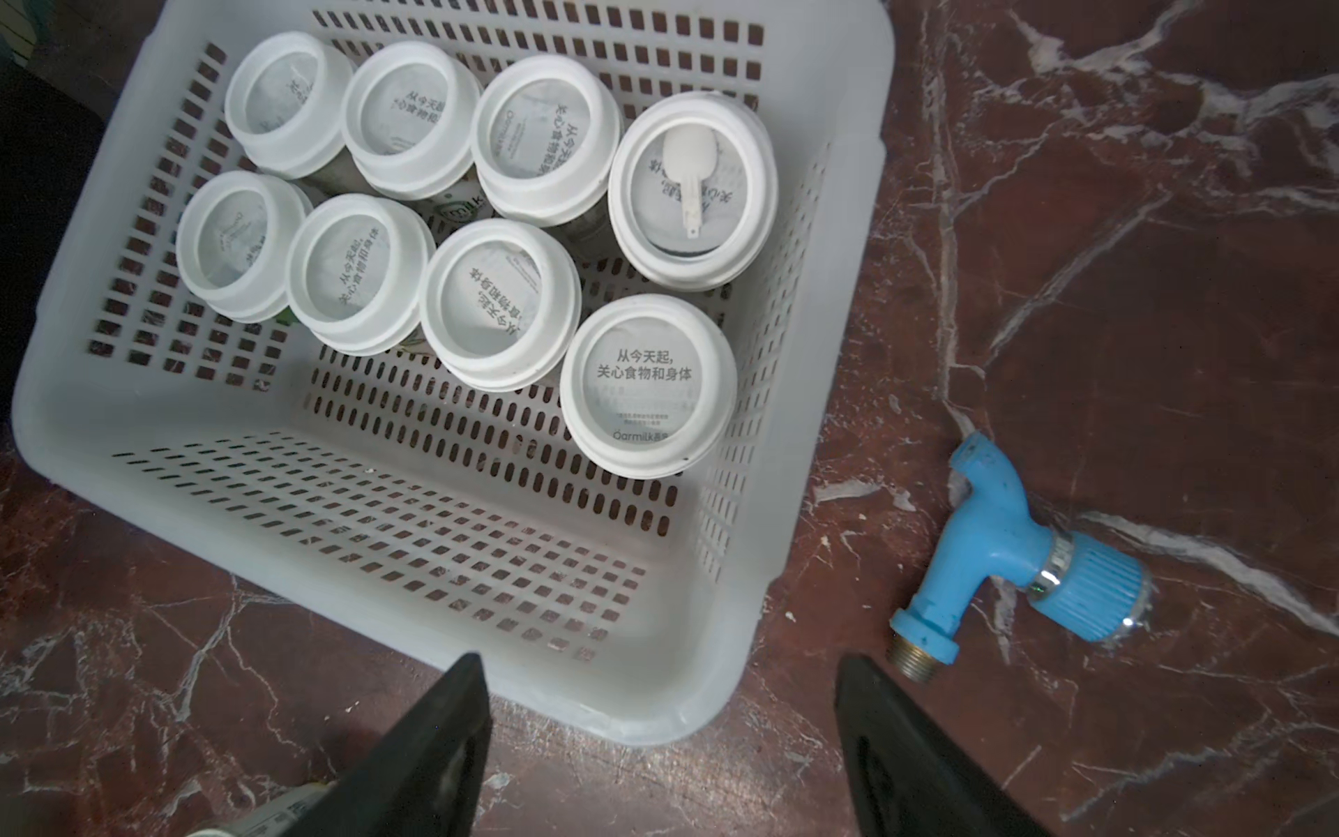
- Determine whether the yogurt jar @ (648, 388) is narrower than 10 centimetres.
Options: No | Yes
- Yes
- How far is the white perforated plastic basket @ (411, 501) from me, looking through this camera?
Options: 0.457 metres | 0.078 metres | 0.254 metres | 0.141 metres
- 0.254 metres
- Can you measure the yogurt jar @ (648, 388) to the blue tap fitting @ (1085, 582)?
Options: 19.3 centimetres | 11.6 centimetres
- 19.3 centimetres
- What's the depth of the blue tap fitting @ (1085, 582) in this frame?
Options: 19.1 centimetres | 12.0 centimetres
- 19.1 centimetres
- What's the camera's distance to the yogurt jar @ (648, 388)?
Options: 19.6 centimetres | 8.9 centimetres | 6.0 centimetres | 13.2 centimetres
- 19.6 centimetres
